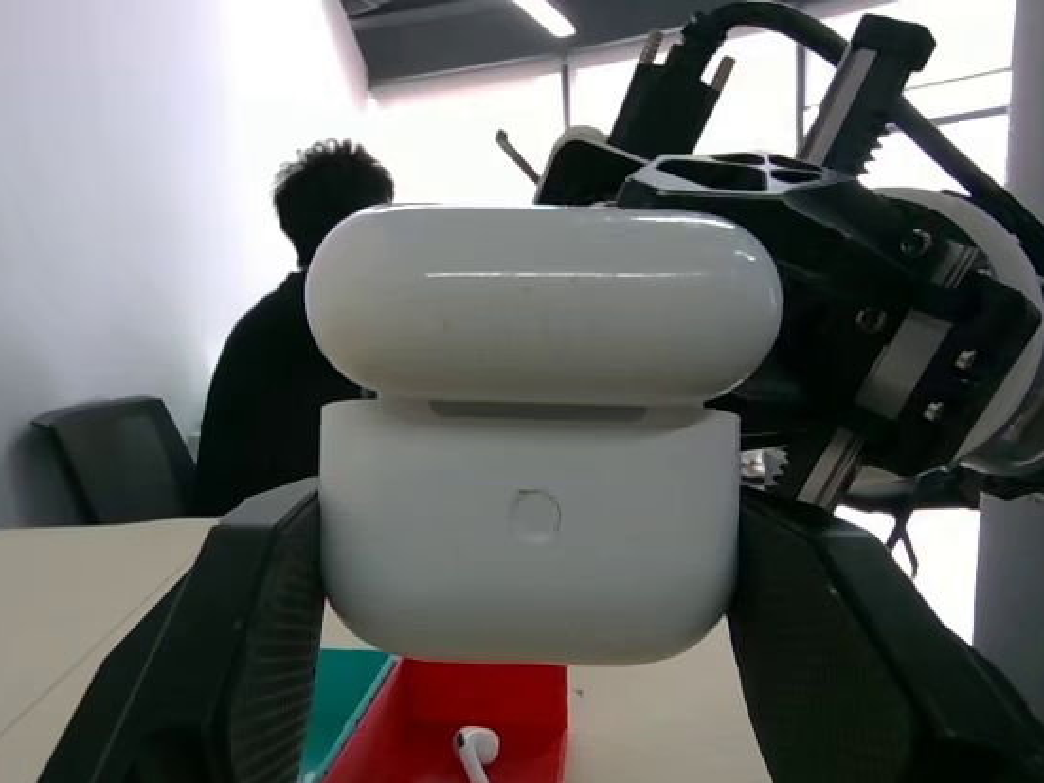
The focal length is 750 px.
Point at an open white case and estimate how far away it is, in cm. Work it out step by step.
Pixel: (529, 533)
Edge pixels: (539, 660), (544, 209)
Apparent span = sqrt((544 - 539)**2 + (660 - 209)**2) = 451 px
Real span ~ 5.1 cm
Depth = focal length * real span / apparent span = 750 * 5.1 / 451 = 8.5 cm
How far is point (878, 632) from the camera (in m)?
0.063
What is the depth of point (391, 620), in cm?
8.7
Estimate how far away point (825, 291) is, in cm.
11.8
